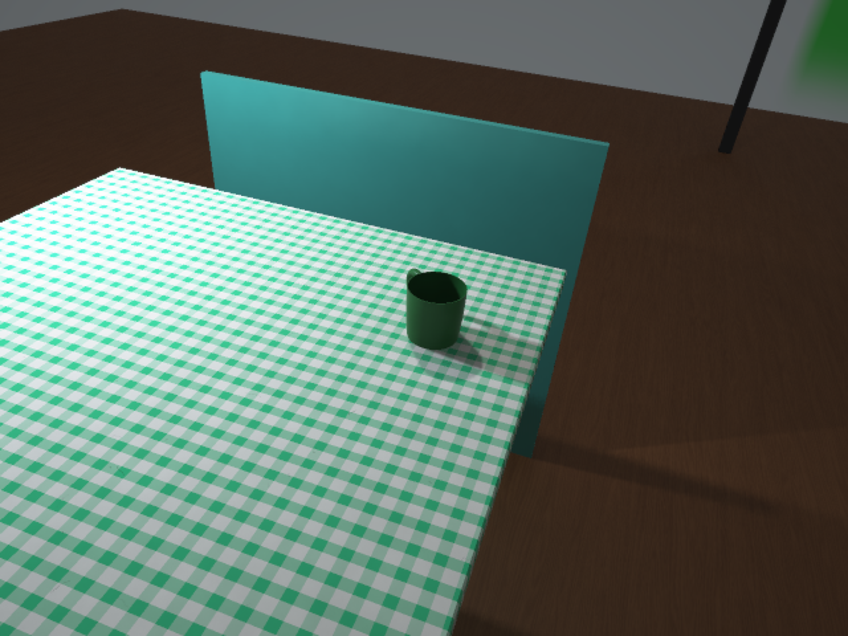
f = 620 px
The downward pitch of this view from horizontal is 35°.
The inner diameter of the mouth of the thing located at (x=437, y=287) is 7.1 cm.
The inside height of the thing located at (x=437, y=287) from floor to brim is 6.8 cm.
